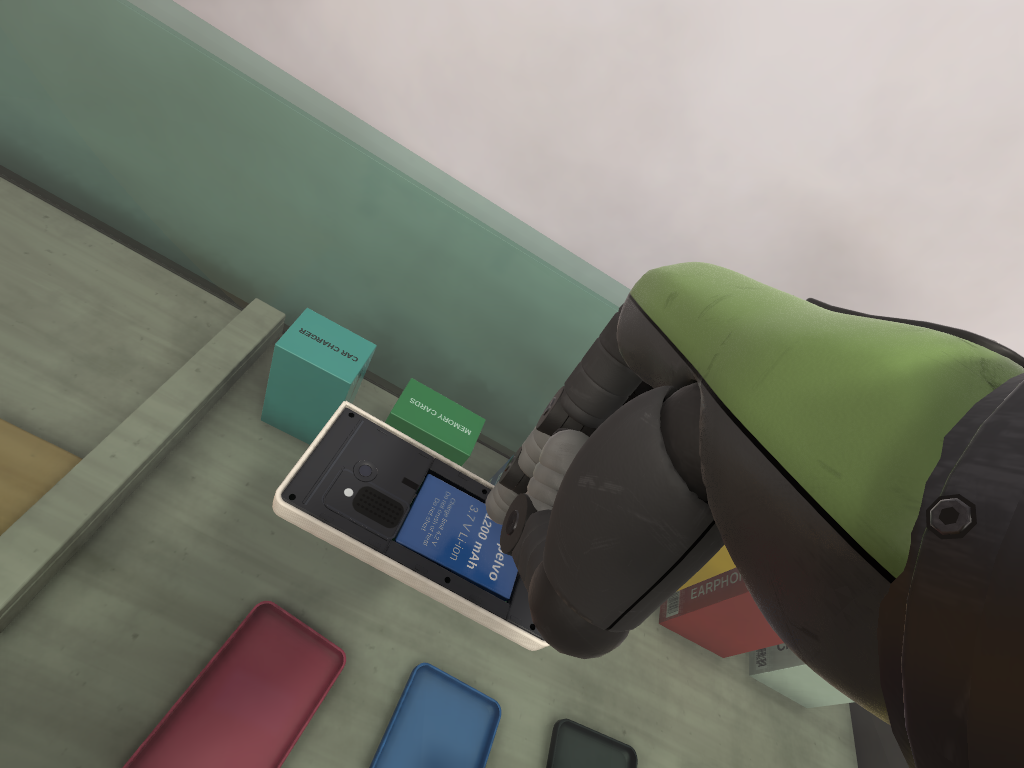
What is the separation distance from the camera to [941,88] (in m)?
0.301

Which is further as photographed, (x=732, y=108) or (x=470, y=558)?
(x=732, y=108)

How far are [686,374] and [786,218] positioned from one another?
0.341 meters

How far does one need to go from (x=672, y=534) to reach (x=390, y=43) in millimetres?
397

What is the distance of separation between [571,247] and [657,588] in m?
0.372

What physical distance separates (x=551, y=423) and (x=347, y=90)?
1.184 feet

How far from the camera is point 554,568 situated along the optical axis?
0.104 metres

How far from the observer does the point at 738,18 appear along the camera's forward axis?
0.305 metres

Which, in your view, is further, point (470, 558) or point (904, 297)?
point (904, 297)

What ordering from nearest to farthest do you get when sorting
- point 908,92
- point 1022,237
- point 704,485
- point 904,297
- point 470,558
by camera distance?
point 704,485
point 470,558
point 908,92
point 1022,237
point 904,297

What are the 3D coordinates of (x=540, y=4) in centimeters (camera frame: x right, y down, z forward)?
(1.7, -23.3, 32.7)

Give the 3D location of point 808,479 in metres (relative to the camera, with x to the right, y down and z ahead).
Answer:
(0.034, 0.011, 0.060)

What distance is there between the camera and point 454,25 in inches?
13.71

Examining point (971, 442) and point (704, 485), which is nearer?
point (971, 442)

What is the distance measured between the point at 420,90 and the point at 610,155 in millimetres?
144

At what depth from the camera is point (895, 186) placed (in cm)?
34.0

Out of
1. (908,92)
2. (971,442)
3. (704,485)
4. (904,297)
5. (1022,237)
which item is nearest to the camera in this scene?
(971,442)

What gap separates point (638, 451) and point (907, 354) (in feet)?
0.128

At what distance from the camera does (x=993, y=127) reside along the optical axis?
30.6 centimetres

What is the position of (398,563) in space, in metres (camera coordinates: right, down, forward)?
(-0.042, 0.067, 0.198)

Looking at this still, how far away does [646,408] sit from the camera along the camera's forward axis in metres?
0.091

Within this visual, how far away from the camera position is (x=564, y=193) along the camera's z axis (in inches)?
15.95

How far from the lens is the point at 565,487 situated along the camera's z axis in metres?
0.101
